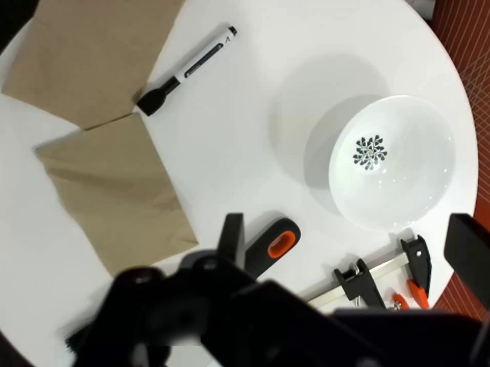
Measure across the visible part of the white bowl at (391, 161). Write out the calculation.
Real size: about 14.7 cm
Edge pixels: (391, 97), (391, 229)
Size in pixels = 229 - 97 = 132 px
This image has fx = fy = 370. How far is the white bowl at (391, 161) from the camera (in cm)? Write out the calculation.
Depth = focal length * real size / size in pixels = 370 * 14.7 / 132 = 41.2 cm
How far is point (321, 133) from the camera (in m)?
0.426
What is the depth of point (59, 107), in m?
0.354
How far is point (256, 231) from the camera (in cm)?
44.6
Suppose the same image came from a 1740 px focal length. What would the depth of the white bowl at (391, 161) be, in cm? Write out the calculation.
Depth = focal length * real size / size in pixels = 1740 * 14.7 / 132 = 193.8 cm
